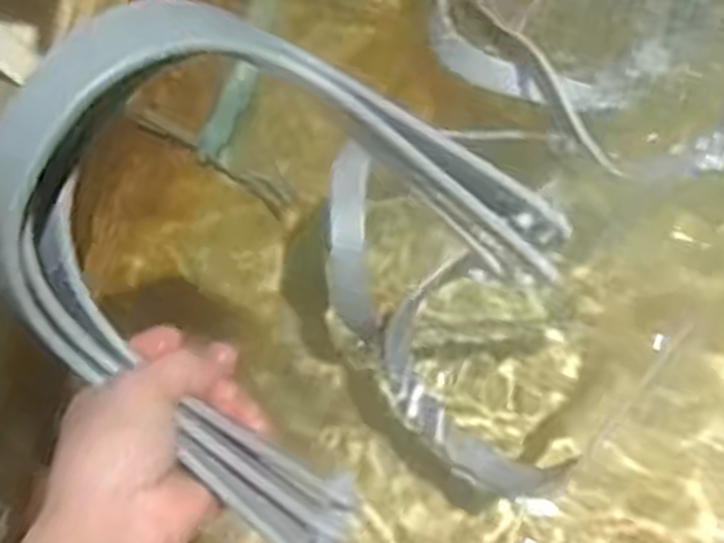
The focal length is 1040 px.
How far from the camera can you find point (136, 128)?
2.727 ft

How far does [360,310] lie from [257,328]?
0.447 feet

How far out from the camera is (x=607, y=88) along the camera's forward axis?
0.766 meters

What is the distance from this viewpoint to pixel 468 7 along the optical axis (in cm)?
78.8

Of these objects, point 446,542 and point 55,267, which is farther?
point 446,542

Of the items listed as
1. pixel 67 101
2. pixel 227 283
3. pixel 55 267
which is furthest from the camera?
pixel 227 283

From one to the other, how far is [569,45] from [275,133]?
0.828 feet

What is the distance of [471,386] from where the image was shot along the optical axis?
2.699 ft

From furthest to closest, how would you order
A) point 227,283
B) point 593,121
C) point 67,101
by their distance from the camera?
point 227,283 > point 593,121 > point 67,101

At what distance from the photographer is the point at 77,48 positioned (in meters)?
0.382

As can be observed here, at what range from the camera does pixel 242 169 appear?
2.818 feet

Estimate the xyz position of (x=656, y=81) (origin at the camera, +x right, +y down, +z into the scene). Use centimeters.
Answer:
(21.5, -13.9, 77.1)

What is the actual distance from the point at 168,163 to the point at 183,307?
127 millimetres

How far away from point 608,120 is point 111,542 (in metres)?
0.513

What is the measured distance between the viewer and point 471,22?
0.784 m

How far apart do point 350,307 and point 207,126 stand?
243 mm

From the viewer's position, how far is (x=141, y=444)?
0.398 meters

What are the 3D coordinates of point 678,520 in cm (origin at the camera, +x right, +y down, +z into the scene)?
(23.6, 18.6, 78.1)

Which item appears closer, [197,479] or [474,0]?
[197,479]

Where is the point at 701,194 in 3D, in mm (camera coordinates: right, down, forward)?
(242, -55, 753)

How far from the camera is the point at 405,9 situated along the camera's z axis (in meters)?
0.883

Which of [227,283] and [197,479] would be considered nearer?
[197,479]

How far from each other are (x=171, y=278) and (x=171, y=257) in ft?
0.058
